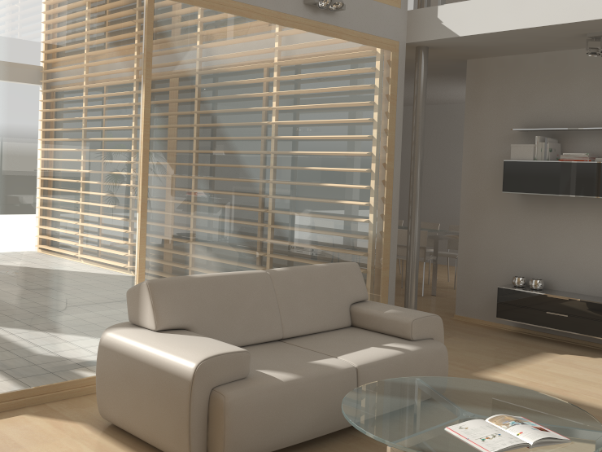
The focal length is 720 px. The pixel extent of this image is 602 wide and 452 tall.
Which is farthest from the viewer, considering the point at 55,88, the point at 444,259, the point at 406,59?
the point at 444,259

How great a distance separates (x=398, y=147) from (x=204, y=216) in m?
2.28

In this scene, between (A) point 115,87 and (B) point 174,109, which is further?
(B) point 174,109

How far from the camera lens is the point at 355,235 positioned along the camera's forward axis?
20.8 ft

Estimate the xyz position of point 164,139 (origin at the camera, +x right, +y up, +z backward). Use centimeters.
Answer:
(-93, 59, -488)

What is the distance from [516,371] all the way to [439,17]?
3.08 meters

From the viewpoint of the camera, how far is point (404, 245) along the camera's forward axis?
9.02 m

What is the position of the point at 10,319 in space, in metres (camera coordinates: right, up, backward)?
(-1.72, -0.55, -4.27)

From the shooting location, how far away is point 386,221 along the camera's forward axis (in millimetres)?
6629

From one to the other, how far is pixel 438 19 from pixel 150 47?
112 inches

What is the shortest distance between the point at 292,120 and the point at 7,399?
287 cm

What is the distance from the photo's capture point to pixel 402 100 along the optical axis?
6.65 m

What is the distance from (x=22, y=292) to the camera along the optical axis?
4.31m

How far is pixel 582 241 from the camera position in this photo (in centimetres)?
664

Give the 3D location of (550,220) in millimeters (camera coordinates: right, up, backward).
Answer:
(2353, 56, -6845)

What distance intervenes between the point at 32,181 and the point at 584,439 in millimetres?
3258

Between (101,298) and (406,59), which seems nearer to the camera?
(101,298)

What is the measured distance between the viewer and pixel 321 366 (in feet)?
13.0

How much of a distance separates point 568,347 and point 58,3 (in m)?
5.09

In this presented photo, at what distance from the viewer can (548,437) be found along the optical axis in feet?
10.2

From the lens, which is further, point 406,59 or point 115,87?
point 406,59

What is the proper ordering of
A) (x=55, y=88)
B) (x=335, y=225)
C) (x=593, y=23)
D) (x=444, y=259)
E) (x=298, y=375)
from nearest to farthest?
(x=298, y=375) < (x=55, y=88) < (x=593, y=23) < (x=335, y=225) < (x=444, y=259)

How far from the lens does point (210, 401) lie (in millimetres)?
3510
